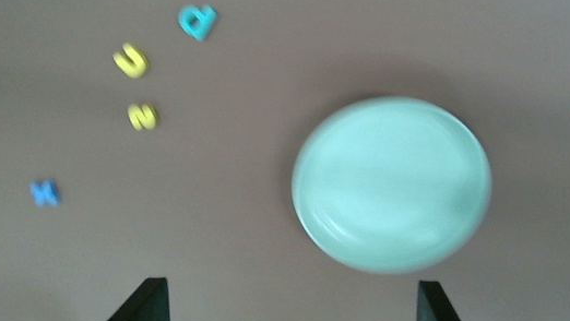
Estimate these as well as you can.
how much further does the gripper need to advance to be level with the blue plate near (393, 178)
In cm, please.
28.3 centimetres

Work out how far left or right the blue plate near (393, 178) is from the claw. In cm, please.
8.6 centimetres to the right

